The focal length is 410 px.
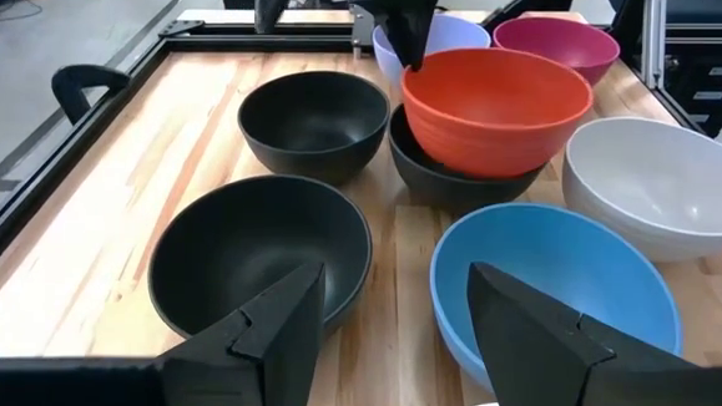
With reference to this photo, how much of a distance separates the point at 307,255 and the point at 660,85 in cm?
56.9

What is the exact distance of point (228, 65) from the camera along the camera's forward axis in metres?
0.645

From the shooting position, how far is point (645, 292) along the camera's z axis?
26.6cm

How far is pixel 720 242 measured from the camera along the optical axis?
280mm

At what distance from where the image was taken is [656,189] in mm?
381

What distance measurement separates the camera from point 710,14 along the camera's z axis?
1664mm

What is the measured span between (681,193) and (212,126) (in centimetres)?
51.9

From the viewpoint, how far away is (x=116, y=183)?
44.4 centimetres

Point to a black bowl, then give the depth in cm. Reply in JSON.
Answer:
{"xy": [457, 172], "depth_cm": 33.5}

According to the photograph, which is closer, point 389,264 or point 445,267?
point 445,267

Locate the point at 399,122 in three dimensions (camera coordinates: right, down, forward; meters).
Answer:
(0.039, -0.080, 0.404)

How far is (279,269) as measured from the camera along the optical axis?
13.46 inches

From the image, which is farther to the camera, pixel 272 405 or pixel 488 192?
pixel 488 192

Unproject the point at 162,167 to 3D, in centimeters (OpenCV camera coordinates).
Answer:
(-22.6, -4.0, 46.2)

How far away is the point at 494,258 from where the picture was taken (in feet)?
1.032

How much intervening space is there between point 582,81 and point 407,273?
216mm

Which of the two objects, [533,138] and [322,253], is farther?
[322,253]

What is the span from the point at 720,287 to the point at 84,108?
2.453 feet
